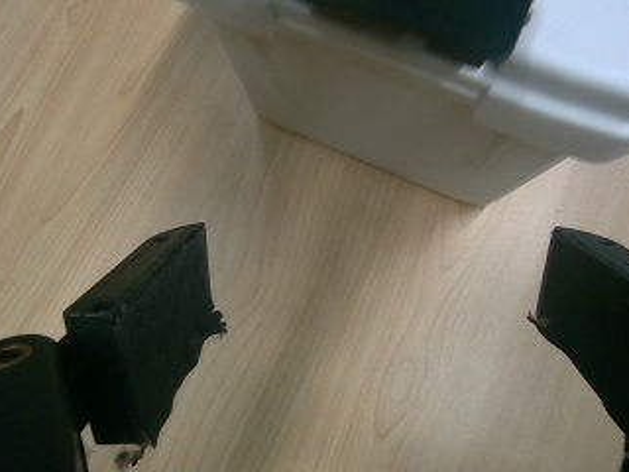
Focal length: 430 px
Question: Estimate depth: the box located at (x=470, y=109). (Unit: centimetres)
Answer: 13.9 centimetres

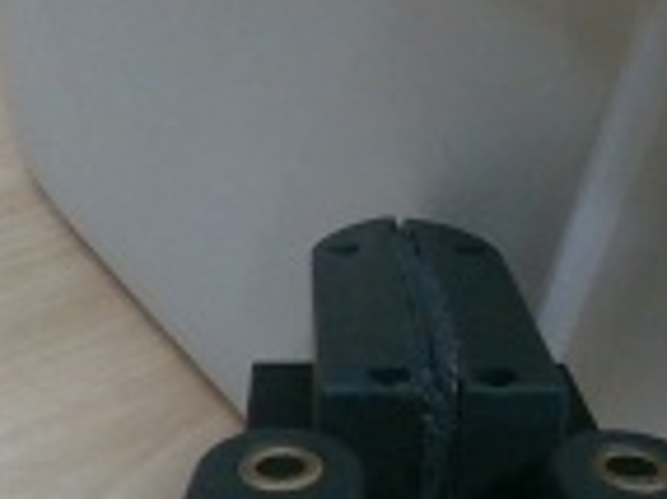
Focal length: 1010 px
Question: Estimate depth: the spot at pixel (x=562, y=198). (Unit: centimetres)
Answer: 9.2 centimetres

